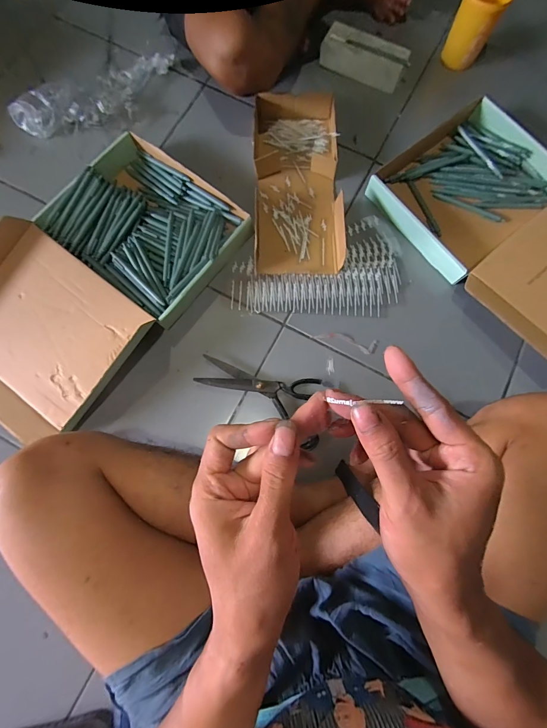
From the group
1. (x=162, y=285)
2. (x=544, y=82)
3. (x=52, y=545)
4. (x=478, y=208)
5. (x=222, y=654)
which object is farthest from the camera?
(x=544, y=82)

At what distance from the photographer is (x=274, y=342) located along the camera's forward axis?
617 millimetres

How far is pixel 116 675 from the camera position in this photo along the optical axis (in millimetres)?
356

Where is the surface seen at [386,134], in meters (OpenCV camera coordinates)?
(0.235, -0.477, 0.703)

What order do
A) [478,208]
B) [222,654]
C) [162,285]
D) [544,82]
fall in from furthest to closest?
[544,82], [478,208], [162,285], [222,654]

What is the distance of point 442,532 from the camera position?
7.35 inches

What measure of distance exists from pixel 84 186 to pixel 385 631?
807 mm

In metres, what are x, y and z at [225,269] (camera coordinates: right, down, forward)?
(-0.092, -0.179, 0.641)

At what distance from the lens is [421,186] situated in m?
0.695

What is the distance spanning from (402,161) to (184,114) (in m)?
0.461

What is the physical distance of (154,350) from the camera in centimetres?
60.5

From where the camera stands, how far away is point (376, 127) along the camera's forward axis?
701 millimetres

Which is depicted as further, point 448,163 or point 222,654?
point 448,163

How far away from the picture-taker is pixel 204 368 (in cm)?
59.4

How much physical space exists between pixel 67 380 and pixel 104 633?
382 millimetres

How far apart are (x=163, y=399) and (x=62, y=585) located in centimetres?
29.6

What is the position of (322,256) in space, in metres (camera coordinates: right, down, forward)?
(0.094, -0.206, 0.647)

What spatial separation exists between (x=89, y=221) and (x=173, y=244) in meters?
0.153

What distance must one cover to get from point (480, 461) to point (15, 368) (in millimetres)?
683

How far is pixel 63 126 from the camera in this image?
26.46 inches

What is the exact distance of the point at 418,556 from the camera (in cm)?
19.2

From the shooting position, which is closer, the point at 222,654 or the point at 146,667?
the point at 222,654

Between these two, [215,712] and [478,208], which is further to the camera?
[478,208]
